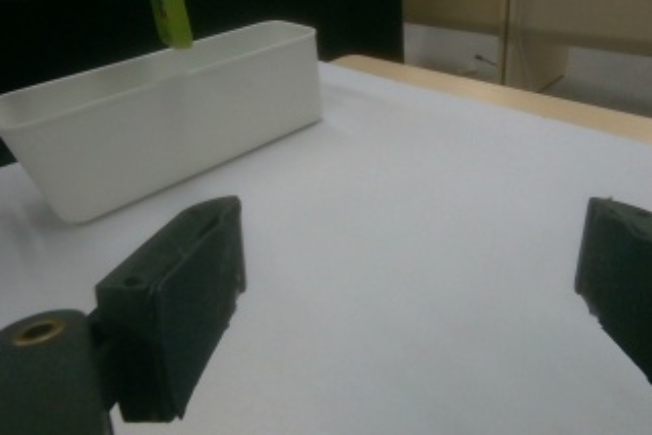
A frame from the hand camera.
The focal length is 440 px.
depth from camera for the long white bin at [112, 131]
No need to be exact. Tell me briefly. Its depth is about 34 centimetres.
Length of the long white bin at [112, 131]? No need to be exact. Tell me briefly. Looks like 26 centimetres.
